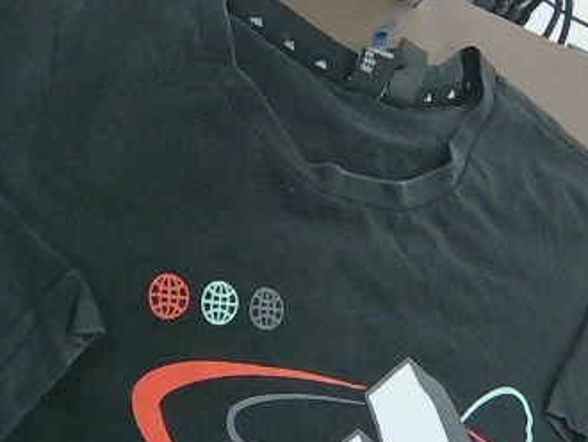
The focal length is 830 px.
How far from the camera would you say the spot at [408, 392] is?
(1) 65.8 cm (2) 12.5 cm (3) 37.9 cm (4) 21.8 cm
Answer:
(3) 37.9 cm
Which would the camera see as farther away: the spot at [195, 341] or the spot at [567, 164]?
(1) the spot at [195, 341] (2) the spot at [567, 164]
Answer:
(2) the spot at [567, 164]
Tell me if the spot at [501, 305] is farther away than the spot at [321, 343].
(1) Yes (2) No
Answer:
(1) Yes
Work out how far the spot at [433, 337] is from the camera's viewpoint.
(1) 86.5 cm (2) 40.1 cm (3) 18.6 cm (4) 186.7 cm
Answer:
(2) 40.1 cm
